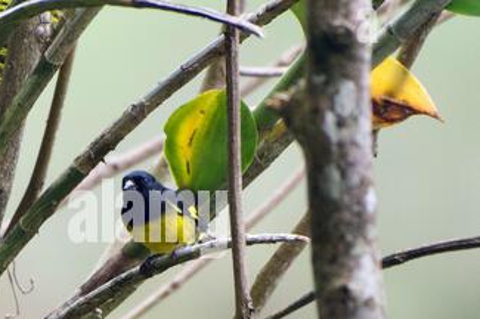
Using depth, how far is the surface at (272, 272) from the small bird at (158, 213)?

about 0.38 metres

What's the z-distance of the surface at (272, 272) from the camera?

about 1.39 metres

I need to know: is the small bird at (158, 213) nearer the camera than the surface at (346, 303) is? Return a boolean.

false

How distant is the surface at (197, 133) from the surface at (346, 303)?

about 0.41 metres

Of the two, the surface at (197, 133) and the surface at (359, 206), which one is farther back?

the surface at (197, 133)

